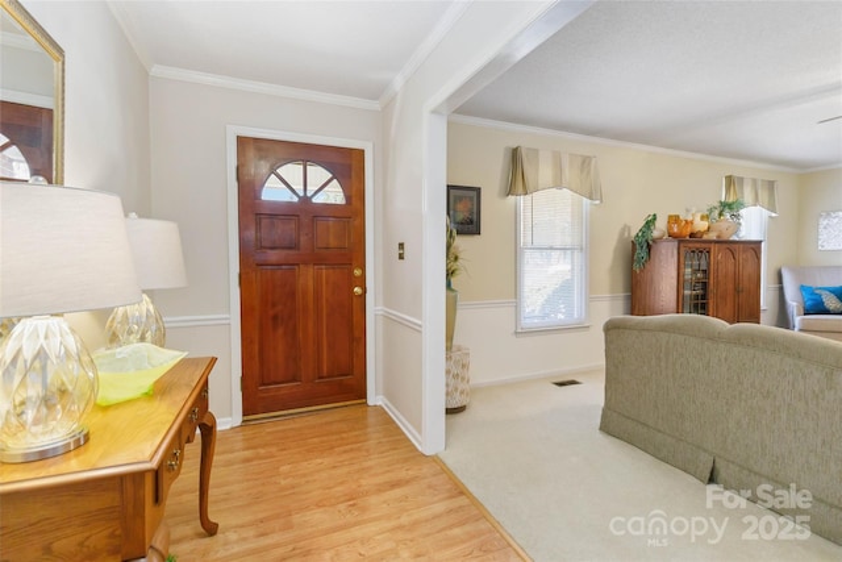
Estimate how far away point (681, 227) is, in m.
4.031
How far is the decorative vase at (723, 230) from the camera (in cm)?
420.3
